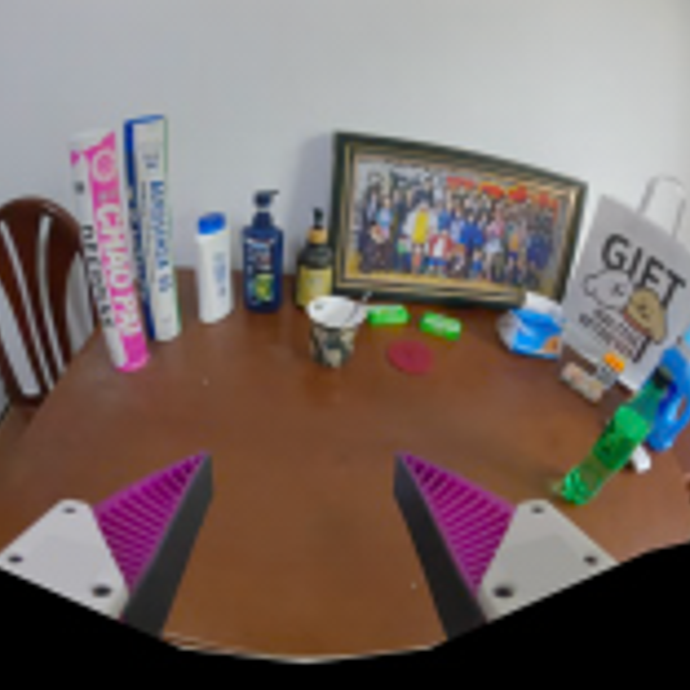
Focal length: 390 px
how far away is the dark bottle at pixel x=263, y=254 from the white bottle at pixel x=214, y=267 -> Around 0.094 meters
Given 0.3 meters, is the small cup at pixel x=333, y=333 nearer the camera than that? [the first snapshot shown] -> No
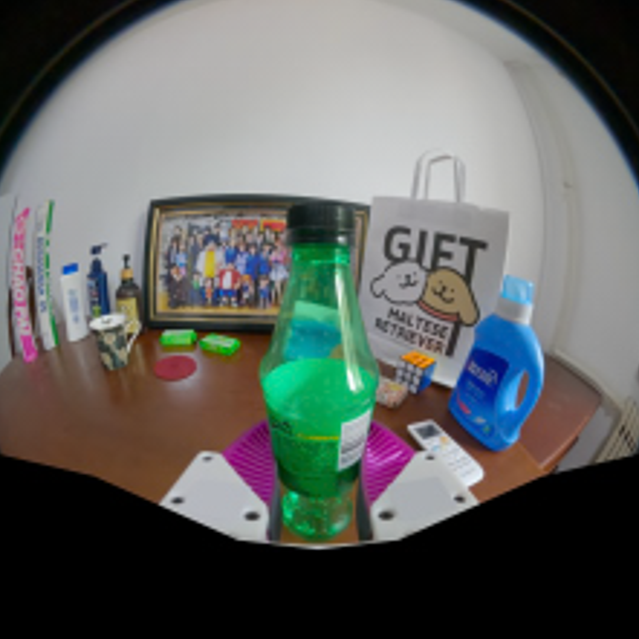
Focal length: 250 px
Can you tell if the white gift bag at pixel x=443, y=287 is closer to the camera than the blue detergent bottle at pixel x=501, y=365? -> No
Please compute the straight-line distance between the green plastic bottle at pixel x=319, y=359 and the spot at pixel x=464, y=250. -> Around 0.412 meters
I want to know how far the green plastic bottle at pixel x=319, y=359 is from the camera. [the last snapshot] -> Around 0.092 meters
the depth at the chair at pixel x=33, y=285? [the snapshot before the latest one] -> Around 0.711 meters
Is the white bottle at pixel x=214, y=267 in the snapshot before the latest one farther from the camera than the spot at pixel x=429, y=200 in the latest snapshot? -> Yes
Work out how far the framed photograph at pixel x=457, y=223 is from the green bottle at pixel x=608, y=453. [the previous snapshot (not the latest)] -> Around 0.571 meters
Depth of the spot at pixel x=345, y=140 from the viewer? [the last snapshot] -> Around 0.605 meters
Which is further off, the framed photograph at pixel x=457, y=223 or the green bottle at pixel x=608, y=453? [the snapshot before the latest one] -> The framed photograph
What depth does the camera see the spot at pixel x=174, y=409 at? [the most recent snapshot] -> Around 0.321 meters
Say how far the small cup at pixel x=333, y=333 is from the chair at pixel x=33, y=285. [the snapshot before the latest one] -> Around 0.757 meters
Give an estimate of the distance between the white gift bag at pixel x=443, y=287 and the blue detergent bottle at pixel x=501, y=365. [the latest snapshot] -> Around 0.196 meters
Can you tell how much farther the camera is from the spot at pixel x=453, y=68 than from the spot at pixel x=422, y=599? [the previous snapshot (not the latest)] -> Around 0.271 meters
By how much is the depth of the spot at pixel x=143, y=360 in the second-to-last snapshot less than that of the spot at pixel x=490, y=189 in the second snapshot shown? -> 0.114 meters
